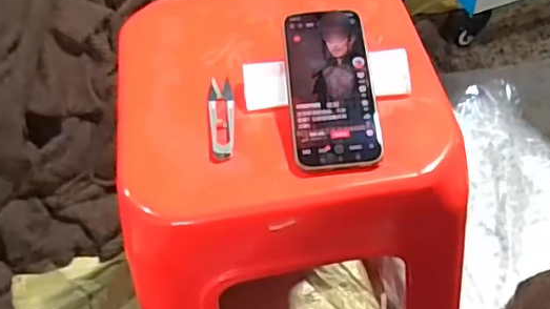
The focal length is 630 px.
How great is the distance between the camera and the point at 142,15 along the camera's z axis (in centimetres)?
67.1

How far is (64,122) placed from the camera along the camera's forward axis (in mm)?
1065

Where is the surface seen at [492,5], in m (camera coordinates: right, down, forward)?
(0.459, -0.313, 1.286)

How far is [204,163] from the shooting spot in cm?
54.7

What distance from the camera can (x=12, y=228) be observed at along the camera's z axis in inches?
41.10

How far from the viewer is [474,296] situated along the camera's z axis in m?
0.98

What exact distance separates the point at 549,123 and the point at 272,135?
0.84 m

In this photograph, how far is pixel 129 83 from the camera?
613mm

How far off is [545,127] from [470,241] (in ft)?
1.07

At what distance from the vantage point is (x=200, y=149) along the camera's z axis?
0.55 meters

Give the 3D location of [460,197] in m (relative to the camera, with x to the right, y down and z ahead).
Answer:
(0.171, 0.039, 0.569)

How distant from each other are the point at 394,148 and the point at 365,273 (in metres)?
0.51

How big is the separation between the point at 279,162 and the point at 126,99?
0.17 metres

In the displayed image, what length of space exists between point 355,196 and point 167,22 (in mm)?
274

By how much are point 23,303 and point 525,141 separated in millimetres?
922

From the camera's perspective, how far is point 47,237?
1.06 m

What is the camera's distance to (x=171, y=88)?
602mm

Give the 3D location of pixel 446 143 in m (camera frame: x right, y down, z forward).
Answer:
(0.153, -0.010, 0.551)
